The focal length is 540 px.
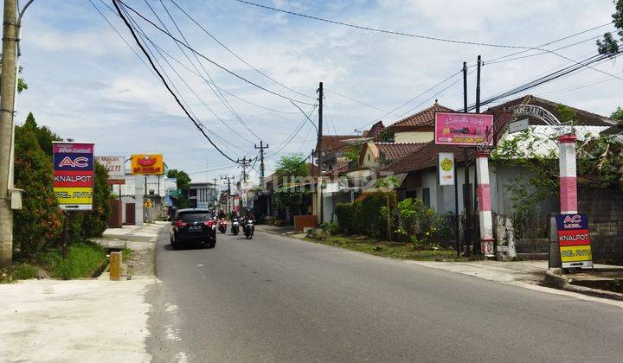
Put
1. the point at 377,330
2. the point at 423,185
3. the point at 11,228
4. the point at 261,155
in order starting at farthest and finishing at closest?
the point at 261,155
the point at 423,185
the point at 11,228
the point at 377,330

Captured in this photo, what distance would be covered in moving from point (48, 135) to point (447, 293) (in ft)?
50.7

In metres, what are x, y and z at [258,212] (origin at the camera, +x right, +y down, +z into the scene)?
(-7.28, 4.20, 74.31)

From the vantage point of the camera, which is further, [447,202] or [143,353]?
[447,202]

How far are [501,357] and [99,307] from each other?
254 inches

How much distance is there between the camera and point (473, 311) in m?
8.37

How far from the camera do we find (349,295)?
32.8ft

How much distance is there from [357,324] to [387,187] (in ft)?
62.0

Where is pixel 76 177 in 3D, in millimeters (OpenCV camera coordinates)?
(-6276, -104, 14516)

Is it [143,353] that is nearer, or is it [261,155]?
[143,353]

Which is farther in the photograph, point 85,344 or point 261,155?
point 261,155

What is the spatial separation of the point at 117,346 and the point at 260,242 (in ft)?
67.0

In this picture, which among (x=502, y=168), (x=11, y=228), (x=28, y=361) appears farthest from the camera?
(x=502, y=168)

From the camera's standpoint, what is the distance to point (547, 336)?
22.1ft

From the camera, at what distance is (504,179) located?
2131 centimetres

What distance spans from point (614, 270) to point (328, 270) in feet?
23.0

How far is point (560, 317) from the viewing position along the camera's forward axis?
7.95 metres

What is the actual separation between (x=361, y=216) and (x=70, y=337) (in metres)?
22.2

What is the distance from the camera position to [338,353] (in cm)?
604

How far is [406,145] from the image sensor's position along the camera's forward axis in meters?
39.5

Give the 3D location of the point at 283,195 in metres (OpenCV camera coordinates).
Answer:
(-2.51, 1.27, 48.47)

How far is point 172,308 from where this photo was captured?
902 centimetres

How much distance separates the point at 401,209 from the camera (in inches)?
872
